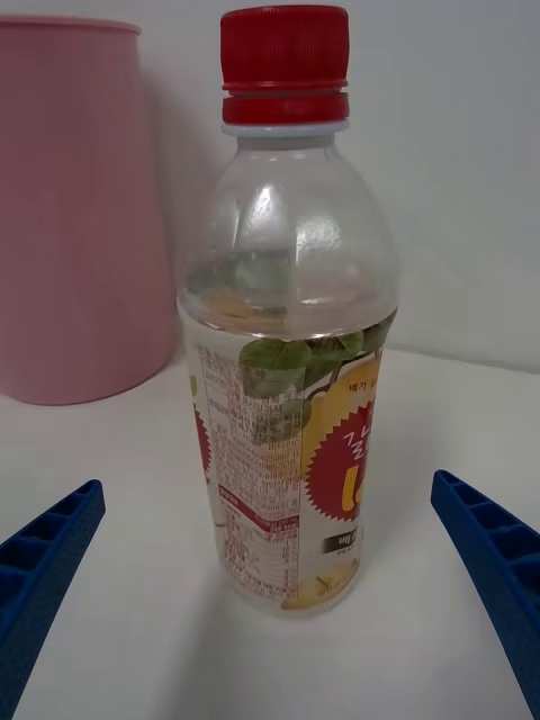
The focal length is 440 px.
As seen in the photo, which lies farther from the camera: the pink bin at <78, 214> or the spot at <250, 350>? the pink bin at <78, 214>
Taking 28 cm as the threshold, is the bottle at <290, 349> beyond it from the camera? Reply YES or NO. NO
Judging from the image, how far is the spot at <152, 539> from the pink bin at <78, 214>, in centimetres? 18.4 cm
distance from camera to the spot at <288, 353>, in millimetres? 115 mm
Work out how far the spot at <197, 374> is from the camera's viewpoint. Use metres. 0.137 m
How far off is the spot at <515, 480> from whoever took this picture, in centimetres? 24.5 cm
